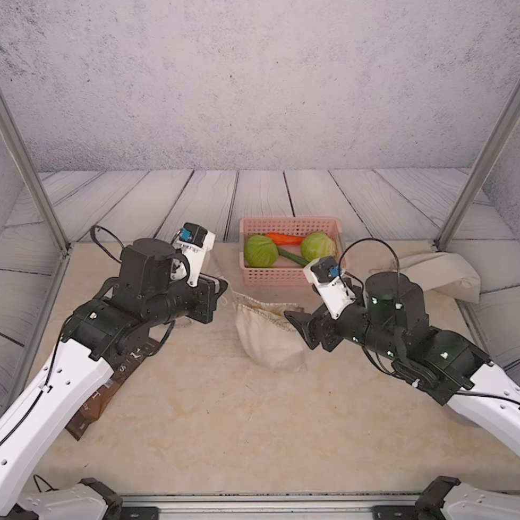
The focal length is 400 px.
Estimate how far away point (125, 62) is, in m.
0.880
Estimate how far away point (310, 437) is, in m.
0.862
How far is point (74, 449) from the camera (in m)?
0.843
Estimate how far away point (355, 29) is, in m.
0.827
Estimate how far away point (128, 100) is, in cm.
93.9
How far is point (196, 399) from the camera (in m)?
0.918
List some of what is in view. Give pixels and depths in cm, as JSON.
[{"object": "orange carrot", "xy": [279, 238], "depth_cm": 122.0}]
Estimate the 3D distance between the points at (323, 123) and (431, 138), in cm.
28.1
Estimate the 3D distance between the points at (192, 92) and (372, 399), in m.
0.816
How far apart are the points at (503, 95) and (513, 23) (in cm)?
15.6
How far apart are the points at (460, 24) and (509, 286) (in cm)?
60.6
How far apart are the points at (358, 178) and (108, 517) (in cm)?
96.8
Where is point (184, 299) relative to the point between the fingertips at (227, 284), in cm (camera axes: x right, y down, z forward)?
-6.2, 1.9, -10.8
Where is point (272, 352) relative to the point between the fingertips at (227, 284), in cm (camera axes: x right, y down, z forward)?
9.1, 14.3, 12.0
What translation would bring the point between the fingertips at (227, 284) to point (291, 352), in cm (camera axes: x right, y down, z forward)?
13.1, 14.1, 11.7
